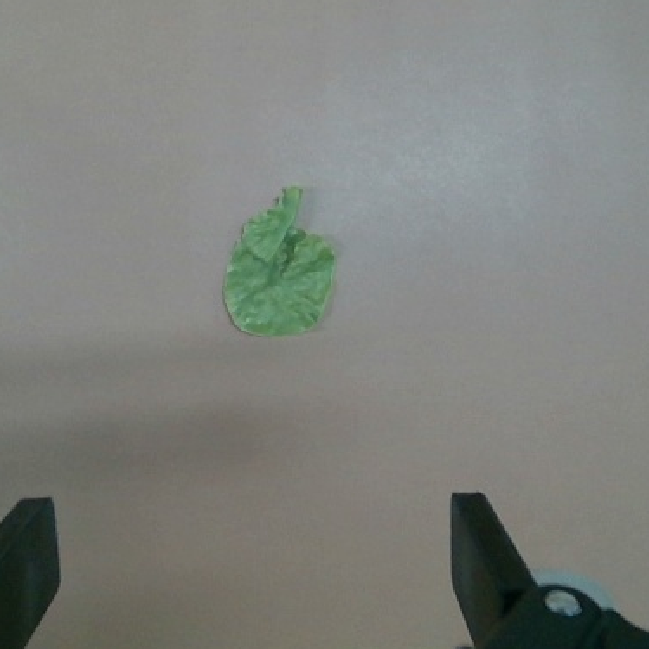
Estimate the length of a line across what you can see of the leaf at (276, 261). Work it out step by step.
Physical size ≈ 10.0 cm
Endpoints: (234, 247), (332, 280)
Size in pixels = √((332 - 234)² + (280 - 247)²) = 103 px
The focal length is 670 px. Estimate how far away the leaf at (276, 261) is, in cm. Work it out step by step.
Distance from the camera = focal length × physical size / size in pixels = 670 × 10.0 / 103 = 65.0 cm
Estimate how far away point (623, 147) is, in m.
0.633
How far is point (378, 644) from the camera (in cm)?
66.7
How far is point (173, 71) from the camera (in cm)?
64.2
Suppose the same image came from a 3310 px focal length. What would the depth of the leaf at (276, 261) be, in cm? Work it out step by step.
Distance from the camera = focal length × physical size / size in pixels = 3310 × 10.0 / 103 = 321.4 cm
